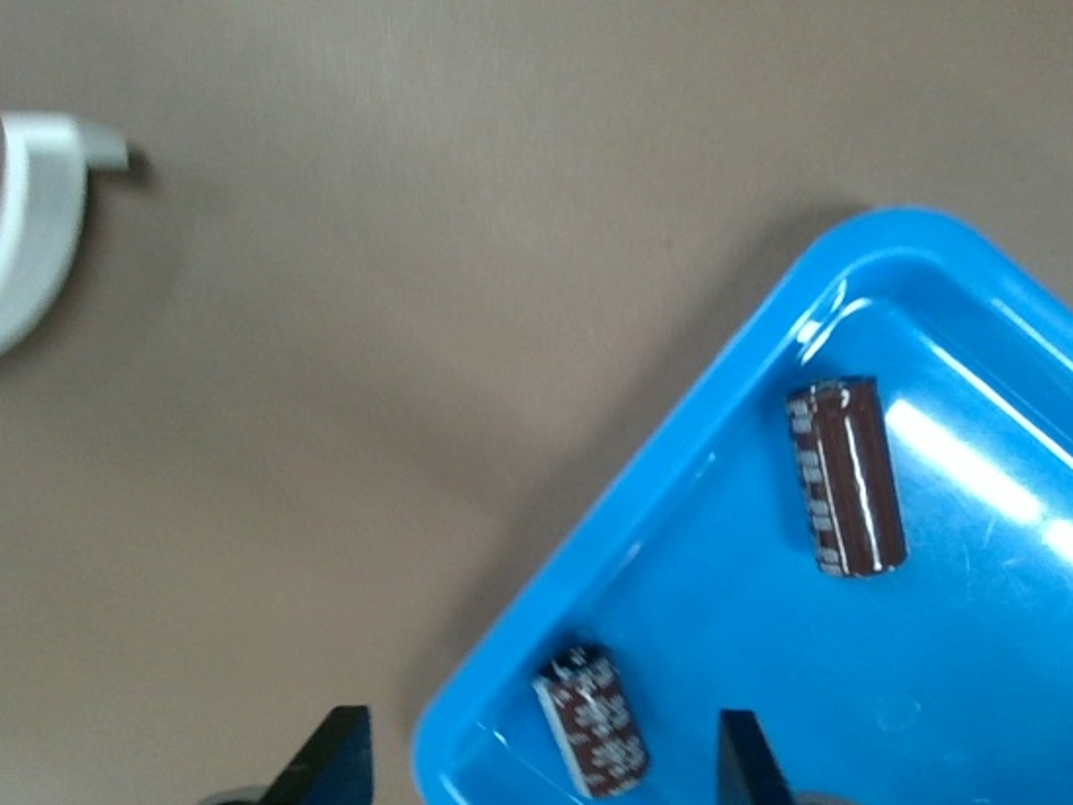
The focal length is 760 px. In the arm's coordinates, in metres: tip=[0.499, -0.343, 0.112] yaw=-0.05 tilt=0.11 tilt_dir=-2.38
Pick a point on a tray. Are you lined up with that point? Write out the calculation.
Tray: at (528, 667)
Going straight down, the gripper lands at: (586, 595)
Error right in the image ~ -0.019 m
Error up in the image ~ -0.021 m
Image right, in the arm's axes = (cos(yaw), sin(yaw)) = (cos(-0.05), sin(-0.05)) = (0.999, -0.050)
Image up, in the arm's axes = (-sin(yaw), cos(yaw)) = (0.050, 0.999)
Move = error right * image right + error up * image up = -0.019 * (0.999, -0.050) + (-0.021) * (0.050, 0.999) = (-0.020, -0.020) m
Target = tip + move = (0.499, -0.343) + (-0.020, -0.020) = (0.479, -0.363) m
Length of the move = sqrt((-0.020)**2 + (-0.020)**2) = 0.028 m
Lined up (within 0.02 m)? 0.028 >= 0.02, so no
